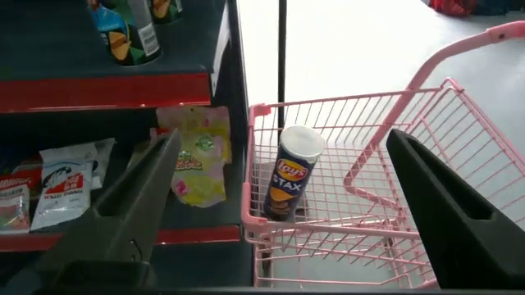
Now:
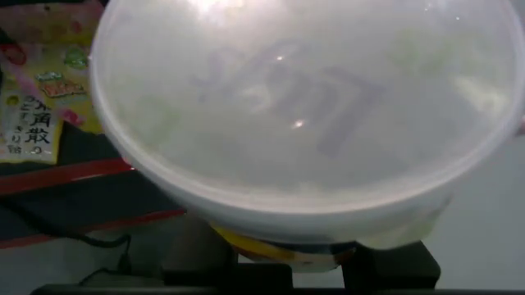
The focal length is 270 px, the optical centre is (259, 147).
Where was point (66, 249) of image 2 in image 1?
out of view
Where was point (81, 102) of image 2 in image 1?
[193, 176]
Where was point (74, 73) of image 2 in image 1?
[200, 153]
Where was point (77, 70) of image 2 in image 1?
[203, 151]
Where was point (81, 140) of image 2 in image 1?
[178, 209]
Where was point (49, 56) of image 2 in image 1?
[186, 140]
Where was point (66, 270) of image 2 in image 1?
out of view
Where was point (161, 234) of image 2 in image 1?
out of view
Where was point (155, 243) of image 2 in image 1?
out of view
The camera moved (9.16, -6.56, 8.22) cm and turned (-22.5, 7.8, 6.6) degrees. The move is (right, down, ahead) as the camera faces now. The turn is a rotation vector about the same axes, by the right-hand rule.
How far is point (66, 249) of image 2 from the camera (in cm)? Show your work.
In image 1: out of view, so can't triangulate
Depth ≈ 96.3 cm
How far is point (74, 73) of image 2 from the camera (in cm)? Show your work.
In image 1: (200, 153)
Lens distortion: small
Corrected for the turn = (200, 153) rotated by (22.5, -7.8, -6.6) degrees = (149, 50)
Shift in x = 149 − 74 = 75 px
Pixels from centre = 149 − 259 = -110 px
Depth = (focal length × move right − pixels from centre × move ahead) ÷ shift = (270 × 9.16 − (-110) × 8.22) ÷ 75 = (2473.2 − (-904.2)) ÷ 75 = 3377.4 ÷ 75 = 45.0 cm
